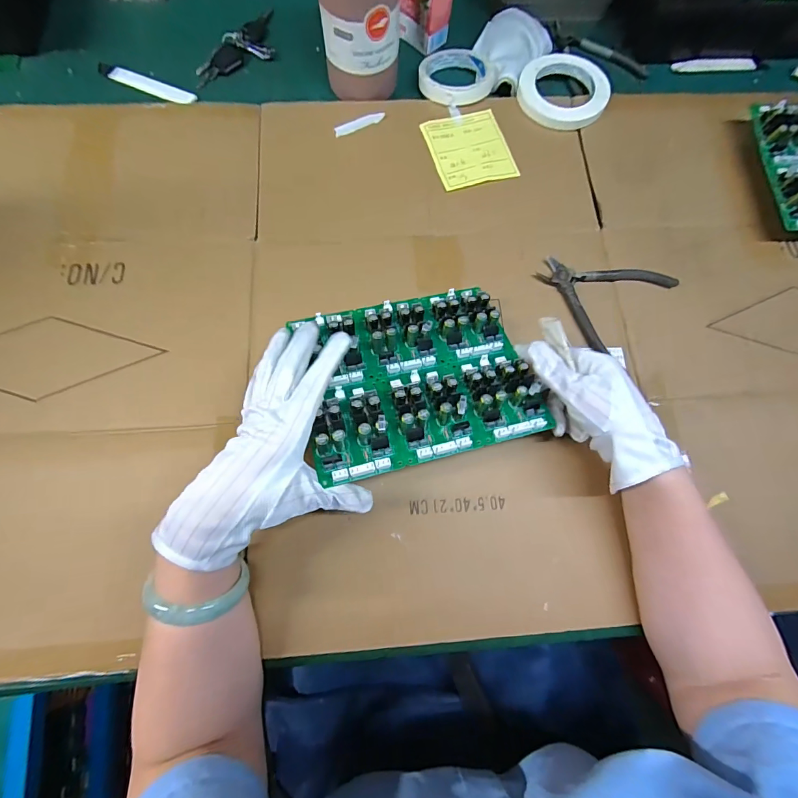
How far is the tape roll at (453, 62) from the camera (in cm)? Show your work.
Opposite edges: (418, 78), (497, 78)
Physical size ≈ 10.3 cm
Apparent size = 497 - 418 = 79 px
Focal length ≈ 390 px
Distance from the camera = focal length * physical size / apparent size = 390 * 10.3 / 79 = 50.8 cm
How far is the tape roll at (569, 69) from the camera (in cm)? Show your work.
Opposite edges: (516, 91), (611, 91)
Physical size ≈ 12.3 cm
Apparent size = 611 - 516 = 95 px
Distance from the camera = focal length * physical size / apparent size = 390 * 12.3 / 95 = 50.5 cm
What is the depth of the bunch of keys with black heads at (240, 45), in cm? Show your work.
Opposite edges: (273, 10), (199, 88)
Physical size ≈ 14.2 cm
Apparent size = sqrt((273 - 199)^2 + (88 - 10)^2) = 108 px
Distance from the camera = focal length * physical size / apparent size = 390 * 14.2 / 108 = 51.3 cm
